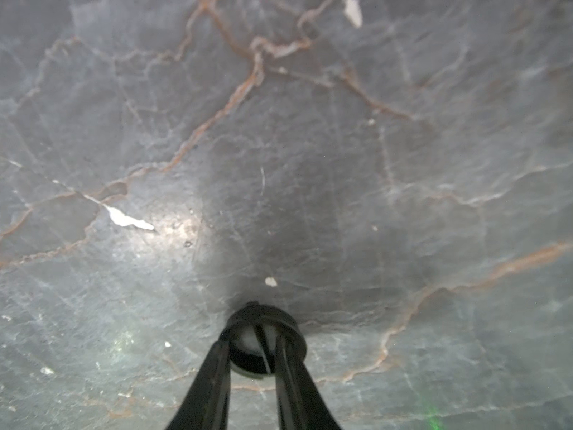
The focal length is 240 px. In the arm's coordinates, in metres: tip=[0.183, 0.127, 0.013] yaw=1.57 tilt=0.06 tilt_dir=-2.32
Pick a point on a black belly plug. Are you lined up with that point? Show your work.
Black belly plug: pixel (260, 345)
Going straight down, the gripper lands at: (253, 343)
Gap right in the image ≈ 0.002 m
Gap up in the image ≈ -0.001 m
Image right, in the arm's axes = (cos(yaw), sin(yaw)) = (cos(1.57), sin(1.57)) = (0.001, 1.000)
Image up, in the arm's axes = (-sin(yaw), cos(yaw)) = (-1.000, 0.001)
Move = gap right × image right + gap up × image up = 0.002 × (0.001, 1.000) + (-0.001) × (-1.000, 0.001) = (0.001, 0.002) m
Goal = tip + move = (0.183, 0.127) + (0.001, 0.002) = (0.184, 0.129) m
Length of the move = √(0.001² + 0.002²) = 0.002 m
Lined up (within 0.02 m)? 0.002 < 0.02, so yes
